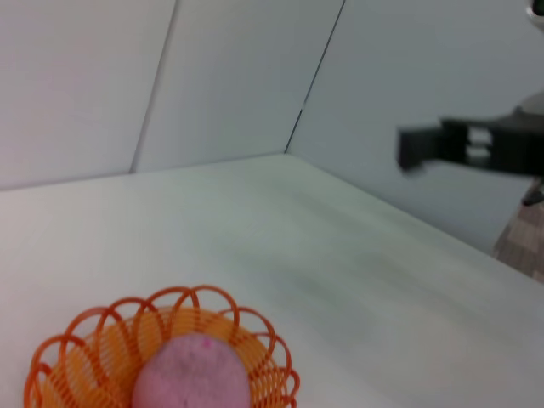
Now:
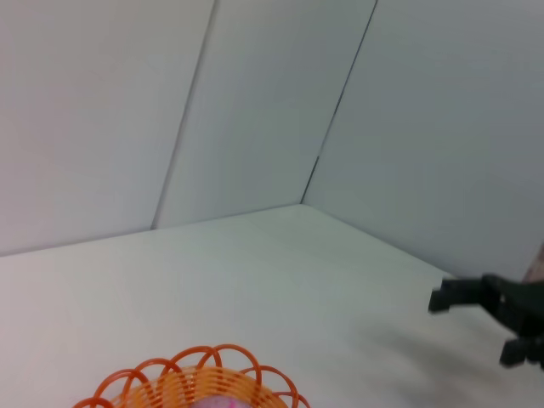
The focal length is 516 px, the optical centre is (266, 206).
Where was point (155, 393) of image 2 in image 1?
[130, 331]
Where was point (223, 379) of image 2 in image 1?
[201, 320]
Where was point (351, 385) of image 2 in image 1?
[328, 327]
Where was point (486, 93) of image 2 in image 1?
[476, 41]
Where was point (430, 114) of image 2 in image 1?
[418, 62]
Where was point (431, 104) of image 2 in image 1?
[419, 51]
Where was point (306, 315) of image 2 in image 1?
[286, 261]
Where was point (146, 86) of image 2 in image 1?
[121, 17]
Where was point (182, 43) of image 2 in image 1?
out of view
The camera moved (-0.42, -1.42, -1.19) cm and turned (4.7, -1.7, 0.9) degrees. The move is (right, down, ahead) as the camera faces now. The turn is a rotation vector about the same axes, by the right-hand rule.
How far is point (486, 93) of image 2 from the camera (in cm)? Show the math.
In image 1: (476, 41)
Lens distortion: small
Without the rotation = (476, 41) rotated by (-4.7, 1.7, -0.9) degrees = (487, 82)
Shift in y = 82 - 93 = -11 px
Pixels from centre = 82 - 206 = -124 px
Depth = (focal length · move down - pixels from centre · move ahead) / shift = (516 · (-1.42) - (-124) · (-1.19)) / (-11) = (-732.72 - 147.56) / (-11) = -880.28 / (-11) = 80.0 cm
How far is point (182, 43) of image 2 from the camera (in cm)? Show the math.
In image 1: out of view, so can't triangulate
Estimated depth ≈ 51.9 cm
